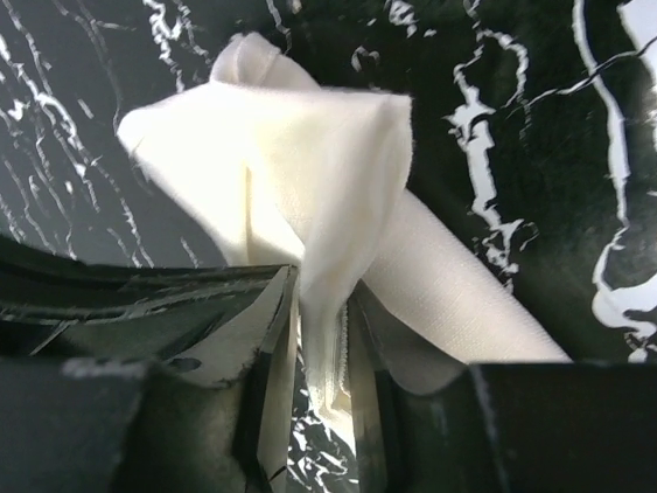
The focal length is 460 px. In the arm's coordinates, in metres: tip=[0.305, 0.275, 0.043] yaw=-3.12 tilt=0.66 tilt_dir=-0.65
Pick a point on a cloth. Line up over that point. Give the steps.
Cloth: at (289, 168)
Going straight down, the gripper lands at: (319, 286)
Offset right in the picture: about -0.016 m
Offset up in the picture: about 0.035 m
Picture right, in the arm's axes = (cos(yaw), sin(yaw)) = (cos(-3.12), sin(-3.12)) = (-1.000, -0.022)
Picture up, in the arm's axes = (-sin(yaw), cos(yaw)) = (0.022, -1.000)
Move = offset right * picture right + offset up * picture up = -0.016 * (-1.000, -0.022) + 0.035 * (0.022, -1.000) = (0.017, -0.035) m
Goal = tip + move = (0.305, 0.275) + (0.017, -0.035) = (0.322, 0.240) m
Length of the move = sqrt(0.017^2 + (-0.035)^2) = 0.039 m
Lined up already (within 0.02 m)? 0.039 >= 0.02, so no
